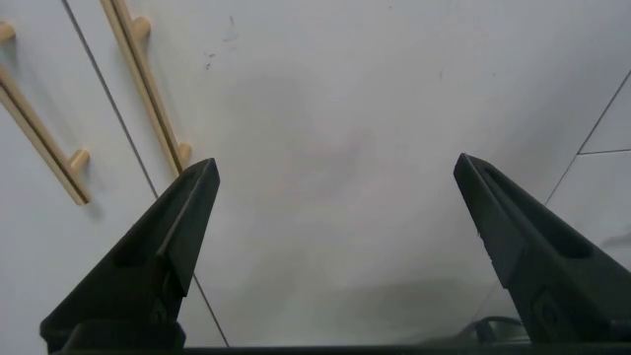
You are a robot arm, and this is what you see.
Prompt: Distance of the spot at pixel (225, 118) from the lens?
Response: 225 mm

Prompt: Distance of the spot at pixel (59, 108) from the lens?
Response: 205 mm

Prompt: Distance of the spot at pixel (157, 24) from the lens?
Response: 178 mm

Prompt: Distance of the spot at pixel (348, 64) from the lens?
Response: 209 mm

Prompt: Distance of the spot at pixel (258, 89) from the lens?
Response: 213 mm

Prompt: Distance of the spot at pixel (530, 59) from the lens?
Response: 224 mm

